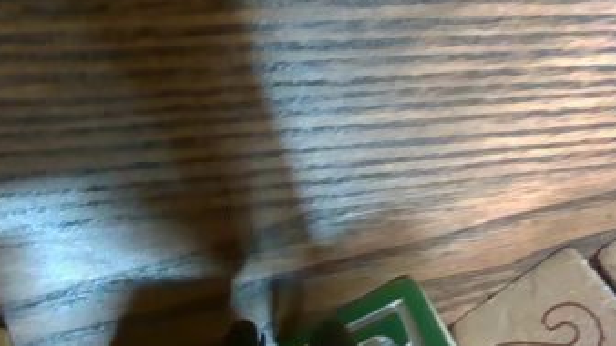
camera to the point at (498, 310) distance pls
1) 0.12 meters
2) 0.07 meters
1
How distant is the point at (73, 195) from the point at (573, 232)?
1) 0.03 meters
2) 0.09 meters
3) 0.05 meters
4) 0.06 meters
2
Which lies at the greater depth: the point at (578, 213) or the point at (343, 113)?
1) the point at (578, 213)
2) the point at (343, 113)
1
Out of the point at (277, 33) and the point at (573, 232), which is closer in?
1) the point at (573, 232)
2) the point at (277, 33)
2
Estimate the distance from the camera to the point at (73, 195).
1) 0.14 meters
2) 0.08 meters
2
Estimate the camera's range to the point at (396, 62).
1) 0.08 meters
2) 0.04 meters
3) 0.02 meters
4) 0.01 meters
1
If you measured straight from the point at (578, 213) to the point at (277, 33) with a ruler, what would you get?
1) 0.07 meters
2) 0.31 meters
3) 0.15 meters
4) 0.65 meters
1
